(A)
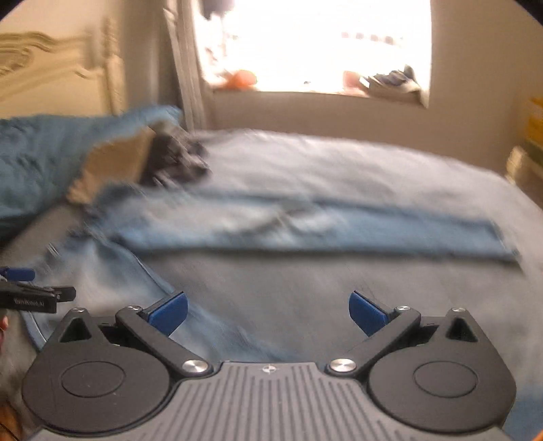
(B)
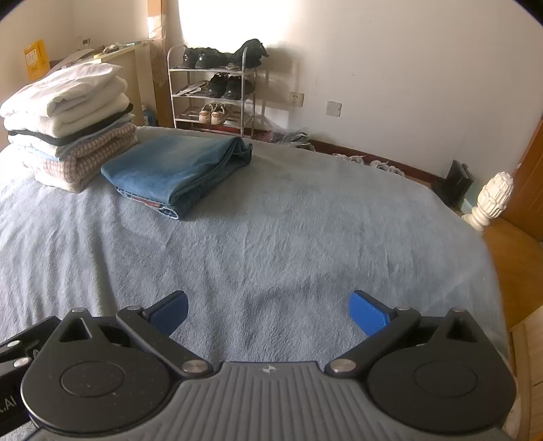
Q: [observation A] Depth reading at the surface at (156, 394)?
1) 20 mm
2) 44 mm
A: 2
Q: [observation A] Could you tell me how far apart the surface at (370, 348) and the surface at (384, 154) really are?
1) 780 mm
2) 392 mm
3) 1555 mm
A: 1
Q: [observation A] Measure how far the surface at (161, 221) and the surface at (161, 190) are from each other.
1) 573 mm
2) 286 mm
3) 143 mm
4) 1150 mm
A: 3
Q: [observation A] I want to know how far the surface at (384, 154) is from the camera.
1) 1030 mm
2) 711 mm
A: 2
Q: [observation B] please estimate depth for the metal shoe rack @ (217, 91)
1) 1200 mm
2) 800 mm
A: 1
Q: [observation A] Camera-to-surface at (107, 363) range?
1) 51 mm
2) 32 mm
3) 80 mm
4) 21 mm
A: 1
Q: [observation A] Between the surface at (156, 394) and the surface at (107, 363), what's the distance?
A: 19 mm
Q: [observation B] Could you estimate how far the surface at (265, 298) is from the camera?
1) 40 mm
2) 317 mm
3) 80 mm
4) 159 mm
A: 2
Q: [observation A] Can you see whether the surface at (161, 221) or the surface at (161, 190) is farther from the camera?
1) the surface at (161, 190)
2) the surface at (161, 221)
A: 1
